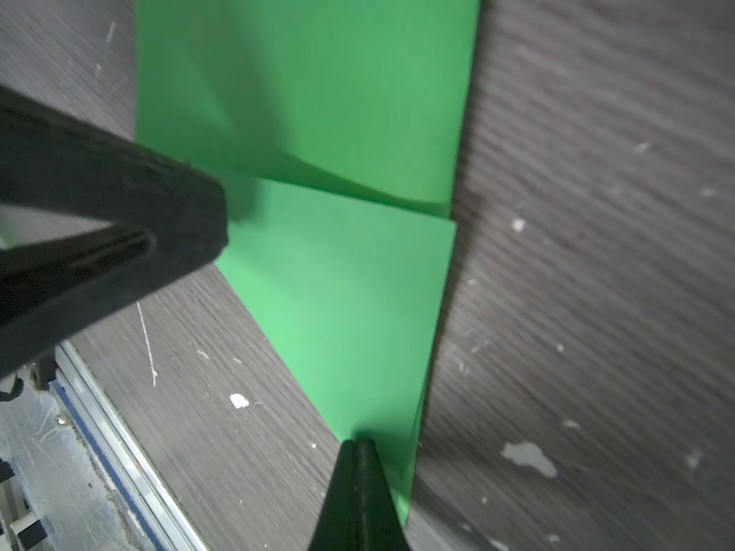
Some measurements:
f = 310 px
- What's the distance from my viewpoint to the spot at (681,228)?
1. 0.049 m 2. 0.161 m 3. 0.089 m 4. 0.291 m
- 1
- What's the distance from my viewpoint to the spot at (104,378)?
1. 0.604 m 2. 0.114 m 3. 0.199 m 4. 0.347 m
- 3
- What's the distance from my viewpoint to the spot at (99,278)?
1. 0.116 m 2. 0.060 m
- 2
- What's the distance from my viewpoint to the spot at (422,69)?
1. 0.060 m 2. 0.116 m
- 1
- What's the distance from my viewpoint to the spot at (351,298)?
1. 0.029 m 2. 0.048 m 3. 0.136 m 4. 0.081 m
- 4
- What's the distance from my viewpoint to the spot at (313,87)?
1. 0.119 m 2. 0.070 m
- 2
